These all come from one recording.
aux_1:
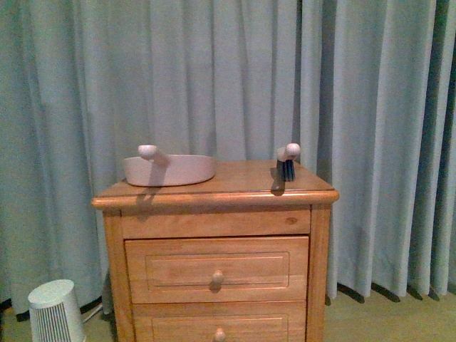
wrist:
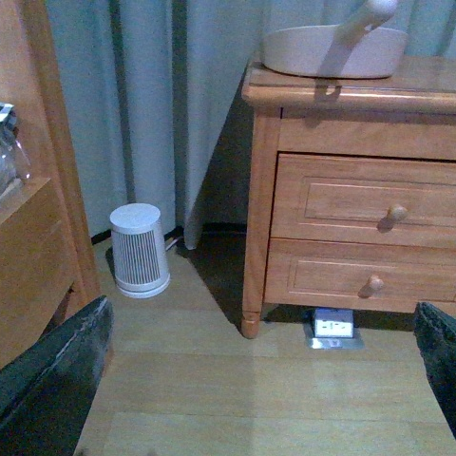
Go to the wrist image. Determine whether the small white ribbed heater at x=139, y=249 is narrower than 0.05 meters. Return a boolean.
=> False
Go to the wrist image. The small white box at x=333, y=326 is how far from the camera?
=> 0.769 meters
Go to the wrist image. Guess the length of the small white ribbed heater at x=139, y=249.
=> 0.214 meters
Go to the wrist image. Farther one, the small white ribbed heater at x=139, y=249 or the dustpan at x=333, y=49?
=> The small white ribbed heater
